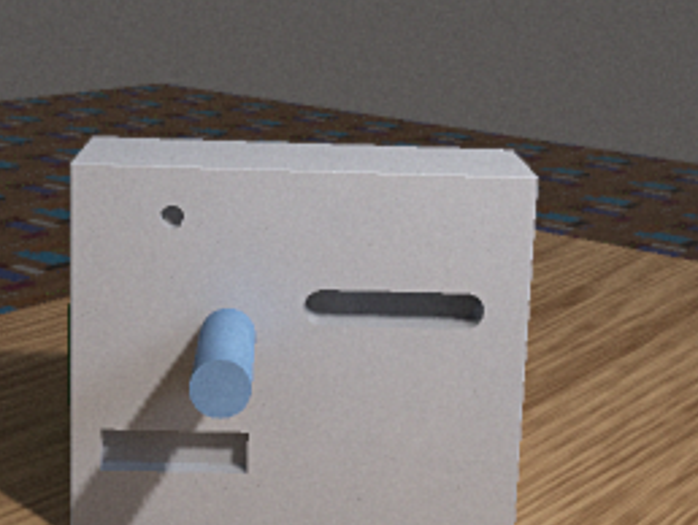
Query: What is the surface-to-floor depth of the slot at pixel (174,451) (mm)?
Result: 10
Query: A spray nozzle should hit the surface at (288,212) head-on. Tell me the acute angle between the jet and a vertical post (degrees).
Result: 90
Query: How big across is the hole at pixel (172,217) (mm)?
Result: 10
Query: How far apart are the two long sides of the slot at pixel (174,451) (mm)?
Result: 19
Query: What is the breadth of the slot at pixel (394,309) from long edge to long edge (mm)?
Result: 16
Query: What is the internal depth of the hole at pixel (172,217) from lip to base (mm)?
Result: 7
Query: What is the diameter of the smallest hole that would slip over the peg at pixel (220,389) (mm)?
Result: 23
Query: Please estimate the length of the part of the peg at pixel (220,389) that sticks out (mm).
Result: 66
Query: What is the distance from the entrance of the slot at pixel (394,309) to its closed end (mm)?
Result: 18
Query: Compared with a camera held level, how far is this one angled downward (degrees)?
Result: 15
